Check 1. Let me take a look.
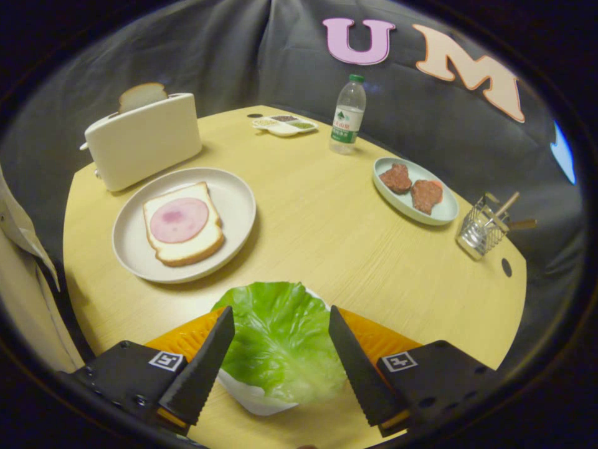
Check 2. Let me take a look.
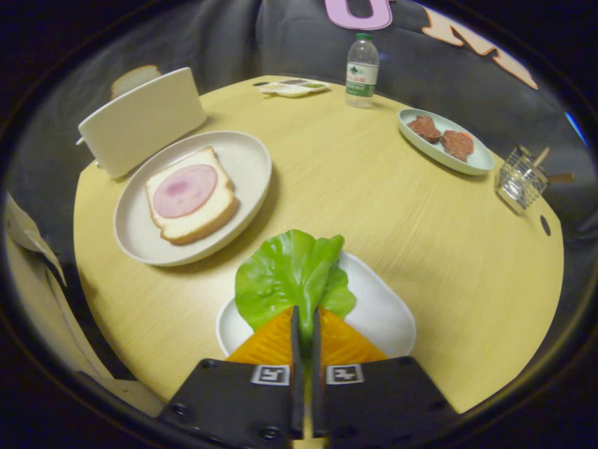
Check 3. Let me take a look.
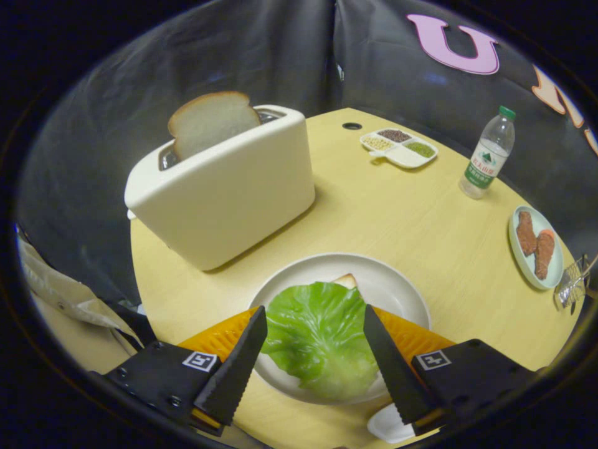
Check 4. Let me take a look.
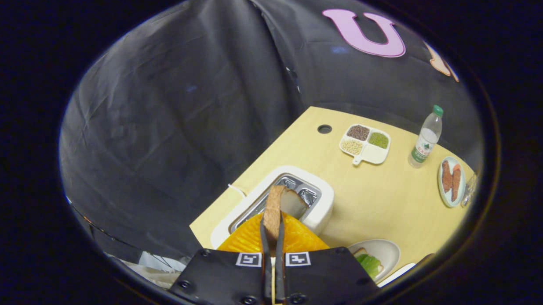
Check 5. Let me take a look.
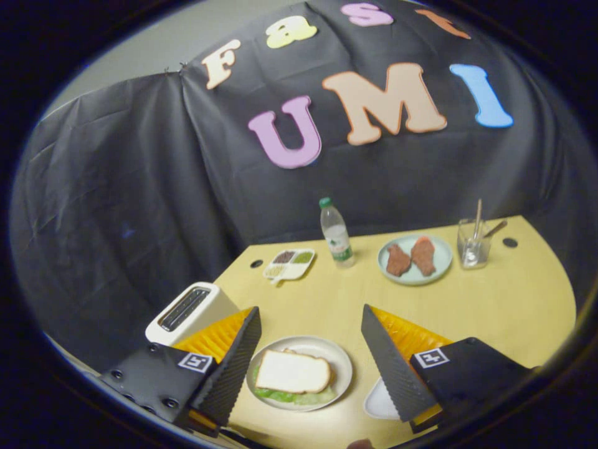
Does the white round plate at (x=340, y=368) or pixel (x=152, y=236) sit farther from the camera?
Pixel (x=152, y=236)
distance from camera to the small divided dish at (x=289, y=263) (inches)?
26.1 inches
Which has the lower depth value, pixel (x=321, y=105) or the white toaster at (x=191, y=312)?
The white toaster at (x=191, y=312)
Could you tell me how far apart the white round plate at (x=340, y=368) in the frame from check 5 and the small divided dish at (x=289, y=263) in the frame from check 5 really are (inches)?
17.2 inches
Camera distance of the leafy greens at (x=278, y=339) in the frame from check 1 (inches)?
5.6 inches
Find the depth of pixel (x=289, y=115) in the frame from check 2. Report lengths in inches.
13.6 inches
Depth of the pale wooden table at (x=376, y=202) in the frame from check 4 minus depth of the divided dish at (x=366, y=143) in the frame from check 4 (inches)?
-4.7 inches
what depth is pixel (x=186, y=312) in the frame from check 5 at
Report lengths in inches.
13.1 inches
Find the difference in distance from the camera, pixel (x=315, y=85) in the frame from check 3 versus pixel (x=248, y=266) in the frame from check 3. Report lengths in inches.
13.7 inches
